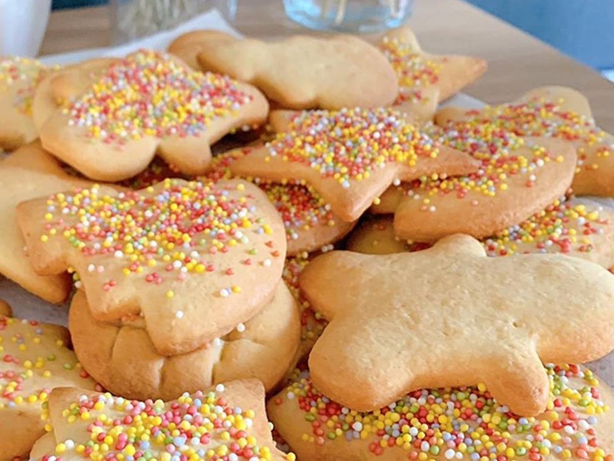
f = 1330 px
> Please report the distance between the lens and the plain golden cookie near (192,368). In centimetres, please.
42.0
> Please report the distance between the lens and pixel (252,17). In centimetres, please.
71.6
> Please report the distance between the lens and pixel (603,150). In centimetres, please.
50.6
> Please report the distance between the lens and pixel (547,309). In centimetres, please.
41.9
